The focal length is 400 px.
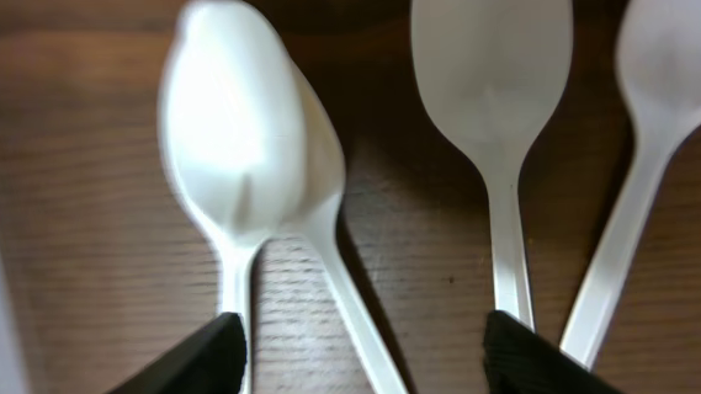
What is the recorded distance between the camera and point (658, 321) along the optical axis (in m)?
0.122

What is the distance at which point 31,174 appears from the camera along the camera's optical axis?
127 millimetres

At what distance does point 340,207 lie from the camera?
121 mm

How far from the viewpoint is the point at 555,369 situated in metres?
0.065

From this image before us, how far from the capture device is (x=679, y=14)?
95 mm

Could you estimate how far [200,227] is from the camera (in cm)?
12.7

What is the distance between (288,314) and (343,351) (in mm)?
23

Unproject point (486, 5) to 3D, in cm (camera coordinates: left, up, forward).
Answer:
(-3.5, 4.9, 10.2)

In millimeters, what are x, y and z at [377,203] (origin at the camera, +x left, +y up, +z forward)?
(-8, -2, 120)

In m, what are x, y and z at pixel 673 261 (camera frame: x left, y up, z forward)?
(-0.096, -0.019, 0.116)

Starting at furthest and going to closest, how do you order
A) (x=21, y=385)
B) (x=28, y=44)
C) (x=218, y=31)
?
1. (x=21, y=385)
2. (x=28, y=44)
3. (x=218, y=31)

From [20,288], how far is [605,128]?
0.195 metres

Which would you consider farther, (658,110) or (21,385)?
(21,385)

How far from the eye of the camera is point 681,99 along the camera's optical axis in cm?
10.2

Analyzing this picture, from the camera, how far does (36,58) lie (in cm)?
11.6

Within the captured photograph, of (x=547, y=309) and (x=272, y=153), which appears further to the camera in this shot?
(x=547, y=309)

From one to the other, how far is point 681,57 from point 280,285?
128 millimetres

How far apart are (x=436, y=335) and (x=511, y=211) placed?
48 millimetres

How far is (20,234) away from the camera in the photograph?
0.134 metres

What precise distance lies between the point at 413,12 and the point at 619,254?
3.63 inches

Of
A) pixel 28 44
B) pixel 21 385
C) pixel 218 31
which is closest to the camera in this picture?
pixel 218 31

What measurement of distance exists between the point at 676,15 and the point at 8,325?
22.8cm
